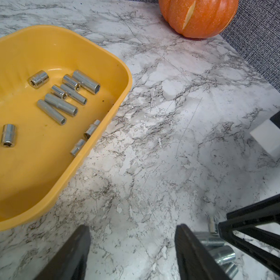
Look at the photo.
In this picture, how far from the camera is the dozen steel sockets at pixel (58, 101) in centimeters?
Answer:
22.2 cm or so.
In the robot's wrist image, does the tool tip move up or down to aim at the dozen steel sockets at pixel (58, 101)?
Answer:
Up, in its own frame.
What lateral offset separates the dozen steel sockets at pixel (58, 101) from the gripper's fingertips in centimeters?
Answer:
10.1 cm to the left.
